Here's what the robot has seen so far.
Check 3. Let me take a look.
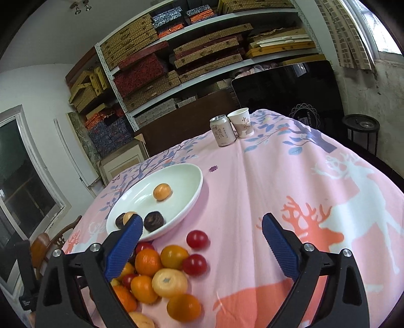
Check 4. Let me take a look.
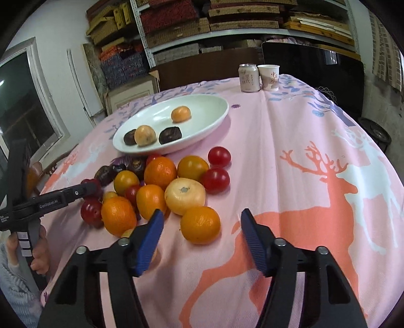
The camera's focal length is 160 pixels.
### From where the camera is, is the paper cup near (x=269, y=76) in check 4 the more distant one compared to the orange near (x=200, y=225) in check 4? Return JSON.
{"result": true}

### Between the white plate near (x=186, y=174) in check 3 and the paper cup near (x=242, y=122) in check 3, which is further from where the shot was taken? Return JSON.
{"result": "paper cup"}

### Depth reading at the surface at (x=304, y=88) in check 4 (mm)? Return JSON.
{"result_mm": 365}

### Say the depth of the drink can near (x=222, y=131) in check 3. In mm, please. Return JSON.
{"result_mm": 461}

